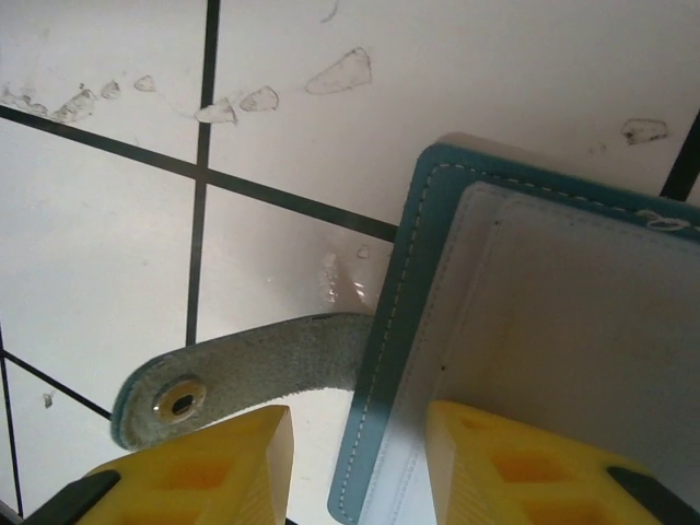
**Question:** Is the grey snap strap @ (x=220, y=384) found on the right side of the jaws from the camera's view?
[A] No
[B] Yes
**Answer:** [A]

